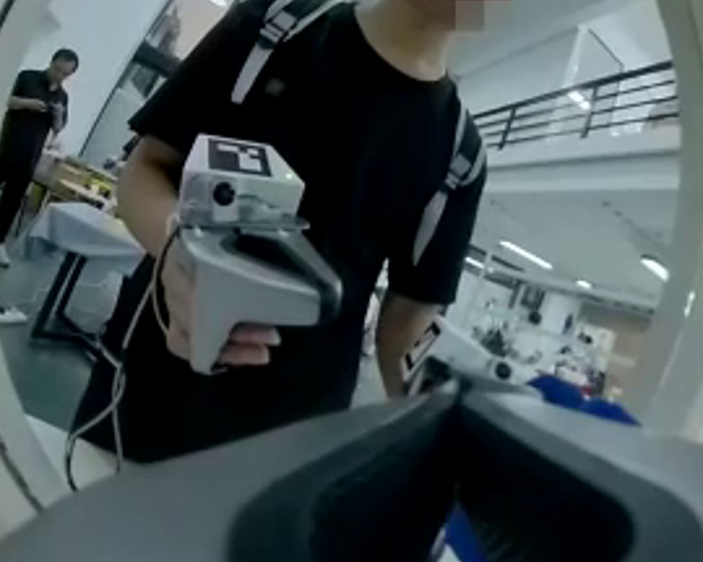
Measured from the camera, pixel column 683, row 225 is 25.6 centimeters away.
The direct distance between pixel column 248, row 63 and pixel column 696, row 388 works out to 62.9 centimeters.
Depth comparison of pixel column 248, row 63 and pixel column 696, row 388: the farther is pixel column 248, row 63.
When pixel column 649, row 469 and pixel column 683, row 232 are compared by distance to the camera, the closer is pixel column 649, row 469.
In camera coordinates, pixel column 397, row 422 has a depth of 9.6 centimeters.
